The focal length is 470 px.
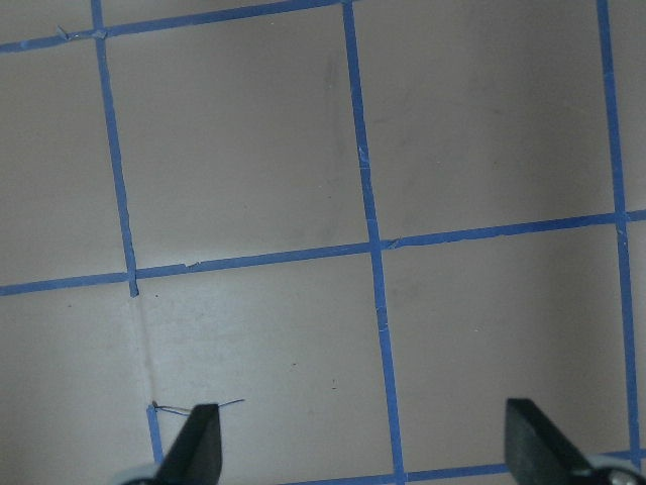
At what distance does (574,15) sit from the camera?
439 mm

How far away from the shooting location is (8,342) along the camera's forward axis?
1.597 ft

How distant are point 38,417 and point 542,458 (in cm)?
53.2

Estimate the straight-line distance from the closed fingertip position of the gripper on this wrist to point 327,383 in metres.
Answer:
0.328

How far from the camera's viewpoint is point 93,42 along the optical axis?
1.505ft

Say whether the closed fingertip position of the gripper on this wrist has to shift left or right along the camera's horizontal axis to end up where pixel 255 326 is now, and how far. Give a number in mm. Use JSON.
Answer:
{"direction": "left", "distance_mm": 82}

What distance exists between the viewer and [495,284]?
0.462 meters

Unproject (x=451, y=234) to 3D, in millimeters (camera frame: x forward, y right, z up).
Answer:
(460, 124, 7)

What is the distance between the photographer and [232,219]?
0.467 metres

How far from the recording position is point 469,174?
45.4 centimetres

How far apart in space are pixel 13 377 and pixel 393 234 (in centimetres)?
42.2

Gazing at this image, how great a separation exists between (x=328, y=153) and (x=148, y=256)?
208mm

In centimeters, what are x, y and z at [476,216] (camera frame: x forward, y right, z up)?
(45.7, 14.8, 2.5)

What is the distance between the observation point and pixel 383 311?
0.468 metres

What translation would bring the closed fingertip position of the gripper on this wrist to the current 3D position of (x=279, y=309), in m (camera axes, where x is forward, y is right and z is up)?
(0.312, -0.058, -0.010)

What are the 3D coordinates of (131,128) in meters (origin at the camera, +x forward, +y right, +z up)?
(0.464, -0.191, 0.112)

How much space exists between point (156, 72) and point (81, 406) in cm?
35.1

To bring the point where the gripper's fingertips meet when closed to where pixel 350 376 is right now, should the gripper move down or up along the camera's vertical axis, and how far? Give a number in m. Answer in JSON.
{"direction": "down", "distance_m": 0.078}

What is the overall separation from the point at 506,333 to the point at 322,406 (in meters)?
0.198

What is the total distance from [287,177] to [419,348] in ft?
0.705

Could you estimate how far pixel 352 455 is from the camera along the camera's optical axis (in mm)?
481

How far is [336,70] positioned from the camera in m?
0.452
